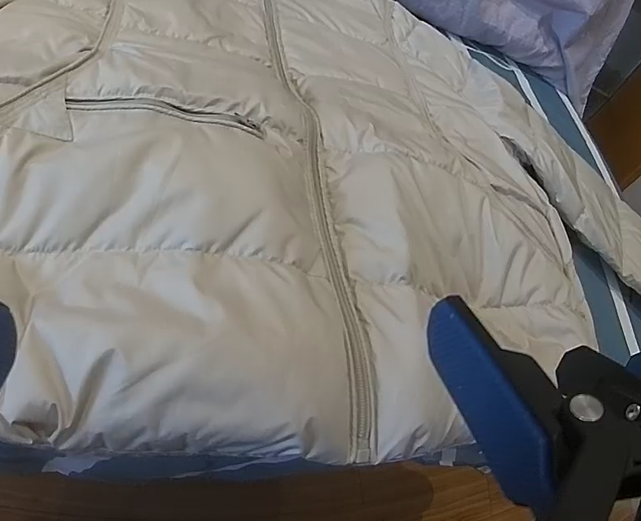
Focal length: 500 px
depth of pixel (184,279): 21.6 centimeters
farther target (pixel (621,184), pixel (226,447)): Pixel (621,184)
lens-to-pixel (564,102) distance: 76.0 centimeters
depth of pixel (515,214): 39.9 centimeters
